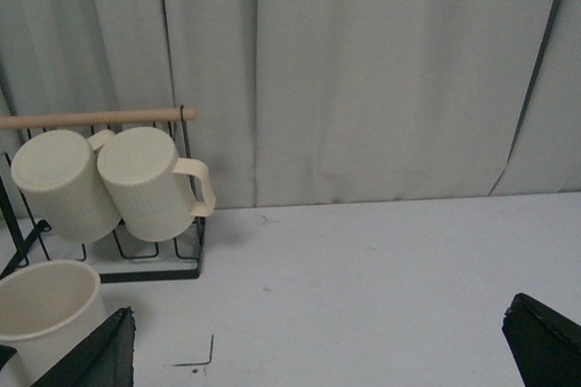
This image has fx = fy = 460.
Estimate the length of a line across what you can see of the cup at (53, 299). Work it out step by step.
Actual span ≈ 8.8 cm
Edge pixels: (1, 345), (90, 268)
Apparent span = √((90 - 1)² + (345 - 268)²) = 118 px
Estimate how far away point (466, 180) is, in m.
0.634
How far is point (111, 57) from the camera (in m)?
0.492
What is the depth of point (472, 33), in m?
0.509
